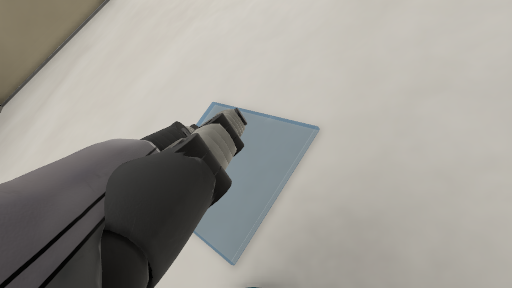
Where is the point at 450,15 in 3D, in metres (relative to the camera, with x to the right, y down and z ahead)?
(0.168, -0.111, 0.296)

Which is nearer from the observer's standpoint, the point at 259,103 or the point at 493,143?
the point at 493,143

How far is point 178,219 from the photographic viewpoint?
8.6 cm

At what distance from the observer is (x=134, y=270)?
0.07 m

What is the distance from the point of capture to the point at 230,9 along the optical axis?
59.5 cm

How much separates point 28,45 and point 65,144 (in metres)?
0.96

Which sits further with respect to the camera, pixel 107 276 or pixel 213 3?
pixel 213 3

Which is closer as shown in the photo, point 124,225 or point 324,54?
point 124,225

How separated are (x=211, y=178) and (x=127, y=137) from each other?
0.48 m

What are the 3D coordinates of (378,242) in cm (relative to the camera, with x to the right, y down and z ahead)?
(8.0, 6.4, 22.3)

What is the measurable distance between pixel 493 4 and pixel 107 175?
320mm

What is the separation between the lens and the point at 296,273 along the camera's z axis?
245 millimetres

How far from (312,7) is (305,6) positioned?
15 millimetres

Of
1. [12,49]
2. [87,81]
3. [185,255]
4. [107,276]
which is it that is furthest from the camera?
[12,49]

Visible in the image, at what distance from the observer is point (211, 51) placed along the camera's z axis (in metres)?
0.54

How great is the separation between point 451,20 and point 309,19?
0.17 m

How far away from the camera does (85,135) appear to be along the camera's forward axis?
66.6cm

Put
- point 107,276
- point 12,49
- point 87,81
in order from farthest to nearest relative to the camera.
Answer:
point 12,49 > point 87,81 > point 107,276

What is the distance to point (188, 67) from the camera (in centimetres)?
56.1

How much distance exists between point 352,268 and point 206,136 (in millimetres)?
154

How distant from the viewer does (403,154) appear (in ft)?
0.81

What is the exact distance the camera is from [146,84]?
0.63 meters

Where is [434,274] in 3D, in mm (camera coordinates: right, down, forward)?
(101, 74, 195)
